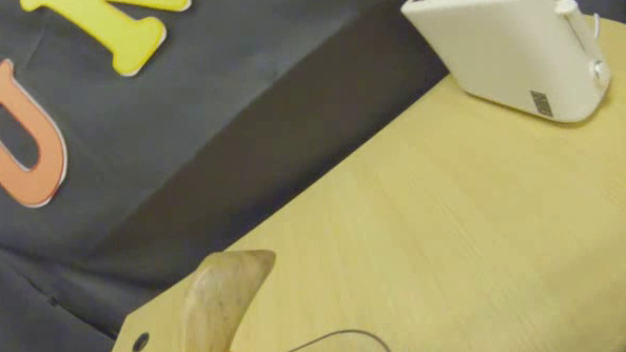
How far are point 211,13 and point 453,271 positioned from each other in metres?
0.467

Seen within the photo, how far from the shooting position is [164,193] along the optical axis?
23.42 inches

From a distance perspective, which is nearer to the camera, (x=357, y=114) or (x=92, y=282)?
(x=357, y=114)

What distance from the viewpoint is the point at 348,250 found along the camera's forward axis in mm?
402

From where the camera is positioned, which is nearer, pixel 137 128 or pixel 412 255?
pixel 412 255

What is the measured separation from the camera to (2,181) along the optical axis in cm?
58.1

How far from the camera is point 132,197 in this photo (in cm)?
59.9

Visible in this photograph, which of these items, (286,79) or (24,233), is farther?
(24,233)

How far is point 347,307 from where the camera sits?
33.1cm

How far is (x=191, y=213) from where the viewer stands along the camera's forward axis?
2.044 ft

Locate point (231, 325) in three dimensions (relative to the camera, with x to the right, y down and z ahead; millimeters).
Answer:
(-25, 57, 105)

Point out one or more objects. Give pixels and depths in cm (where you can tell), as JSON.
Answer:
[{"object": "wooden table", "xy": [480, 218], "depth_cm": 31.6}, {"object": "white toaster", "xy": [506, 38]}, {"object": "spoon", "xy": [216, 309], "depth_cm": 10.4}]

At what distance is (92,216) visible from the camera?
2.038ft

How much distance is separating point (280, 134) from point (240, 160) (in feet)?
0.282

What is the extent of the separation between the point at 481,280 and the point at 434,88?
393mm

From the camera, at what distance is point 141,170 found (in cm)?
57.0

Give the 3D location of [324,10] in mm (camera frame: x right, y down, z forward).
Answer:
(35, -265, 443)

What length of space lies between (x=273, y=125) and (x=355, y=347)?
382 millimetres
